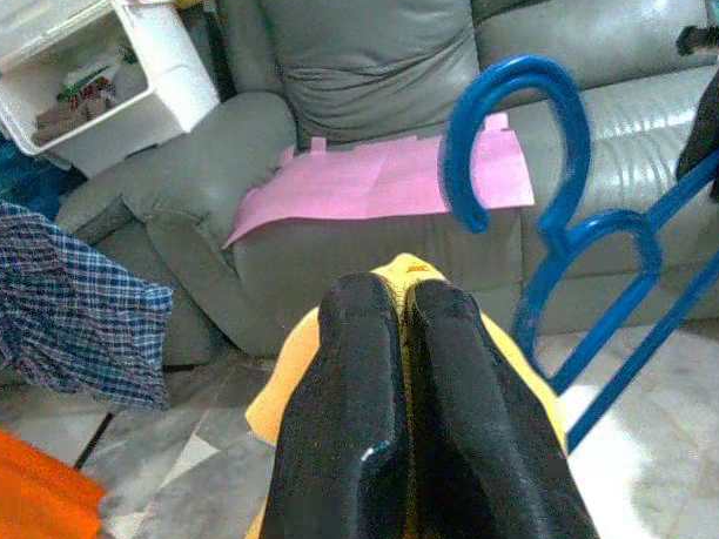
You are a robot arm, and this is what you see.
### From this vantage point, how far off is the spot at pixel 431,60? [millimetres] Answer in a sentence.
The spot at pixel 431,60 has a depth from the camera of 1162 mm.

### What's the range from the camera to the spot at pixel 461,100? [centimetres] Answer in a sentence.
From the lens, the spot at pixel 461,100 is about 14.2 cm away.

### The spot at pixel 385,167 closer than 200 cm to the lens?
yes

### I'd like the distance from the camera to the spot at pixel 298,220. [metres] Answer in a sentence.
Seen from the camera, the spot at pixel 298,220 lies at a depth of 0.833 m.

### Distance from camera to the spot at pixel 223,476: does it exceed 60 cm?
yes

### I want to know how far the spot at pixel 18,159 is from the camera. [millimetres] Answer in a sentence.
The range from the camera to the spot at pixel 18,159 is 1007 mm.

